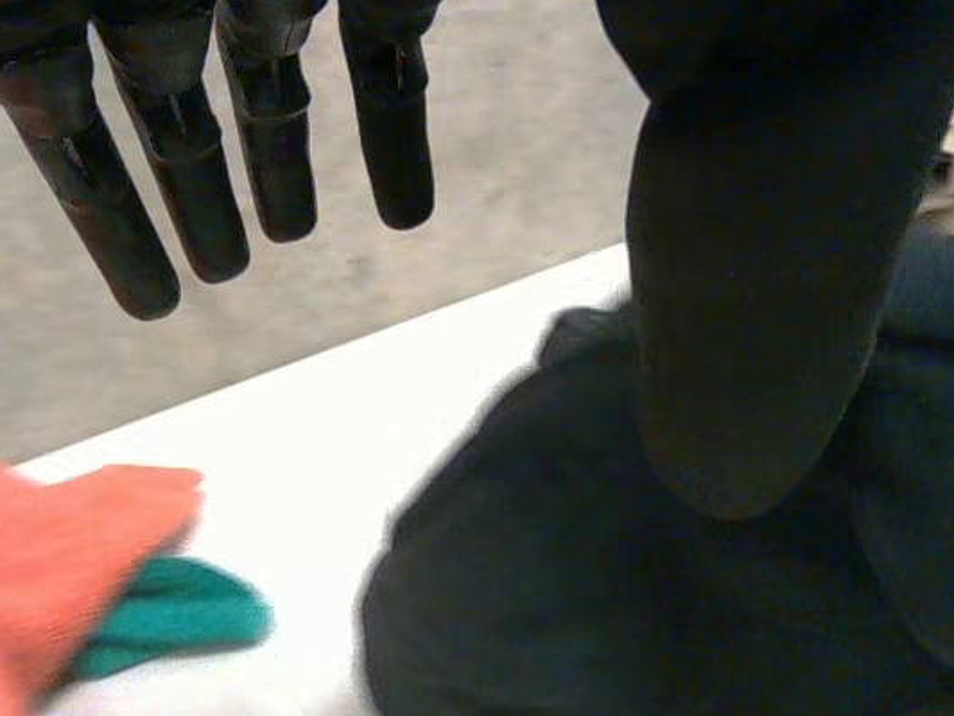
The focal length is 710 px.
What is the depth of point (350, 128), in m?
0.714
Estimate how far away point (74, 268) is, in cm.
59.6
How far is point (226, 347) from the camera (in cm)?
68.5
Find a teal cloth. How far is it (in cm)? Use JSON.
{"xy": [180, 605], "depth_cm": 29.9}
